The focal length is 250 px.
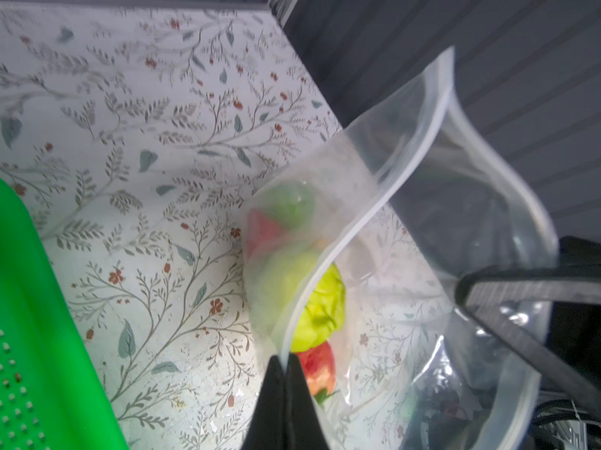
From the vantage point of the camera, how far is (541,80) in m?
0.396

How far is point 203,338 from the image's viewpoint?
10.61 inches

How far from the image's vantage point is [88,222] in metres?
0.240

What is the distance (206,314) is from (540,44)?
0.563 meters

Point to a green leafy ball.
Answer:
(323, 308)

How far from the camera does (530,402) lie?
13.9cm

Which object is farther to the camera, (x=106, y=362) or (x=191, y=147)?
(x=191, y=147)

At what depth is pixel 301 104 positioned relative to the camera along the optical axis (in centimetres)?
48.8

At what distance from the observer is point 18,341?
187mm

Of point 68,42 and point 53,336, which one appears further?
point 68,42

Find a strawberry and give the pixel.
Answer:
[320, 368]

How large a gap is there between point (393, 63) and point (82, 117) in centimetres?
51.1

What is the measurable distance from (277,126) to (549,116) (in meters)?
0.413

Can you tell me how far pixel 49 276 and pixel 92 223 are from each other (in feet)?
0.380

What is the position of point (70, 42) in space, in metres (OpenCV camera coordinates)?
(-0.273, -0.202, 0.279)

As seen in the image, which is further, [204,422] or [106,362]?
[204,422]

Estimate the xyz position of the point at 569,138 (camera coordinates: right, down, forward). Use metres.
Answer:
(0.396, -0.120, 0.406)

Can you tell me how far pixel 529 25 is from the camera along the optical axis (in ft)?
1.246

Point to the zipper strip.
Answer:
(351, 233)

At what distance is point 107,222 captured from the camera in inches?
9.81
